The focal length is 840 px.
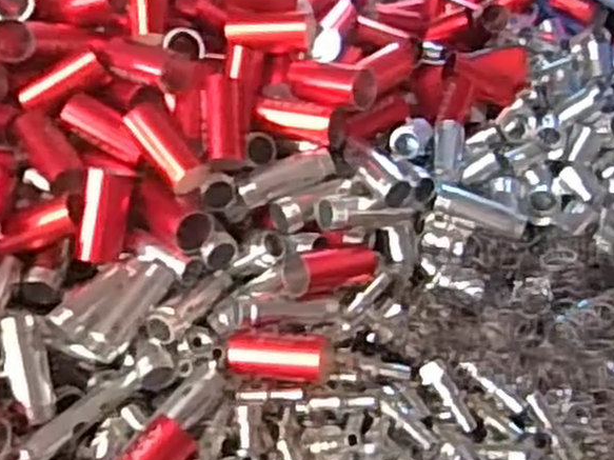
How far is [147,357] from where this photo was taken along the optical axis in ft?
1.878

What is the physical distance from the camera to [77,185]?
591 mm

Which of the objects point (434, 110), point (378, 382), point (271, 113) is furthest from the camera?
point (434, 110)

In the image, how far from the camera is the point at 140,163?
2.027 feet

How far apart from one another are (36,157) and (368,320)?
0.255m

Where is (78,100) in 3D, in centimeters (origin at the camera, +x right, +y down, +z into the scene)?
(-16.7, -9.5, 64.7)

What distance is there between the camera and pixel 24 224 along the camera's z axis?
60.1 cm

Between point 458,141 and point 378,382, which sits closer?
point 378,382

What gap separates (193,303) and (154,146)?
10.9 centimetres

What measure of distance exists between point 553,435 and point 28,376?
1.126ft

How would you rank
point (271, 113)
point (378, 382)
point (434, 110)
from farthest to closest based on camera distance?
1. point (434, 110)
2. point (271, 113)
3. point (378, 382)

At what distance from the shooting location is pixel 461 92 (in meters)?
0.715

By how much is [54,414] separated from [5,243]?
12.4cm

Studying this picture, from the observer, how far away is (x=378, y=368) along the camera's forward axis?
1.857 feet

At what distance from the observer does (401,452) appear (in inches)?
20.89

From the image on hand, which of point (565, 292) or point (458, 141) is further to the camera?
point (458, 141)

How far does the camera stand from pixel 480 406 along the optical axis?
56.4cm

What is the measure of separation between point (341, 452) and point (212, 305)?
0.480ft

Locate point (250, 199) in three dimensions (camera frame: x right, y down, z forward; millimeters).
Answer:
(-40, -22, 610)

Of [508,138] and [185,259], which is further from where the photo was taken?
[508,138]

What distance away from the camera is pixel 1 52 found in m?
0.625

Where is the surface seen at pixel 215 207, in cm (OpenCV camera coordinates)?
(-6.4, -1.6, 61.1)

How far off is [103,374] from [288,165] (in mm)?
192
